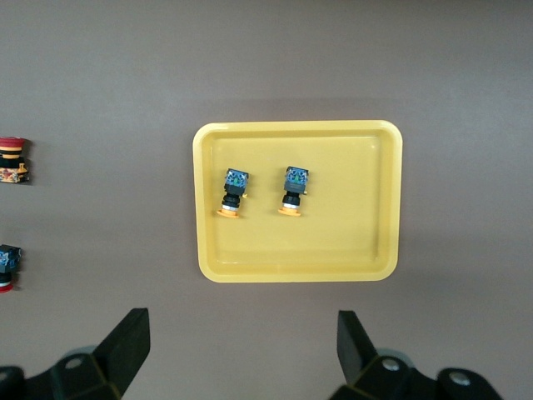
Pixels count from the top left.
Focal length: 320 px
Operator: How far are the pincers' tips from the yellow tray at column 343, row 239? Use a full sentence.
Robot: The yellow tray is located 0.422 metres from the end effector's fingertips.
